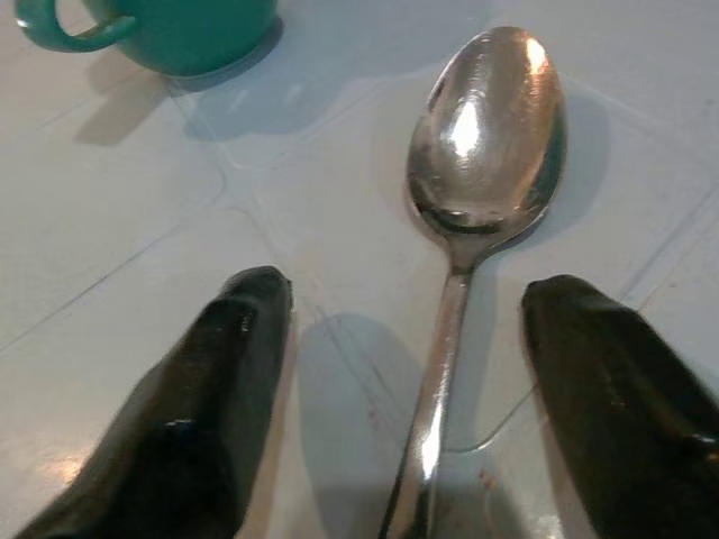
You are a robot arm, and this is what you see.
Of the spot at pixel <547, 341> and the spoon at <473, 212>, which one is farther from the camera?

spoon at <473, 212>

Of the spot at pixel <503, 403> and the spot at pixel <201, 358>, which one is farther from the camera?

spot at pixel <503, 403>

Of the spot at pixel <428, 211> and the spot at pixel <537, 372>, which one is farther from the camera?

spot at pixel <428, 211>

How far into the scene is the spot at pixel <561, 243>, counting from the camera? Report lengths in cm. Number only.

11.2

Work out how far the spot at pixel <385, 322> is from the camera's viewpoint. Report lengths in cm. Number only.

10.8

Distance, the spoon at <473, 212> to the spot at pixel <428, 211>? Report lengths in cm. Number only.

1.1

